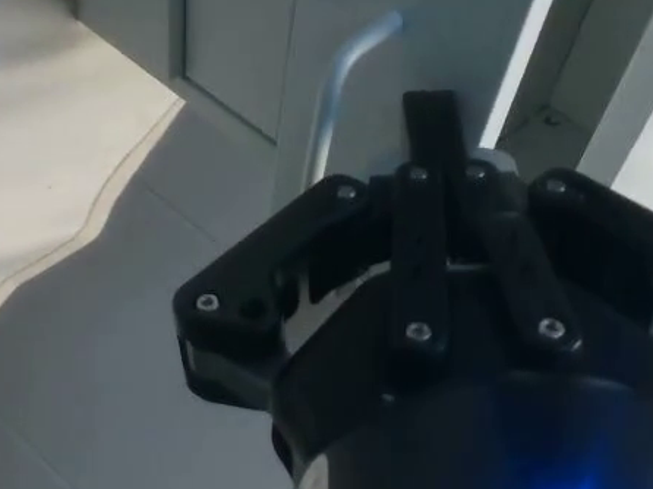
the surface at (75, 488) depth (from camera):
1.229 m.
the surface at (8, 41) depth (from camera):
0.528 m.
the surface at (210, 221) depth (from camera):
1.391 m.
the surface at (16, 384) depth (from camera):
1.304 m.
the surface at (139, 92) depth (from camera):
0.650 m.
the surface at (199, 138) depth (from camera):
1.461 m.
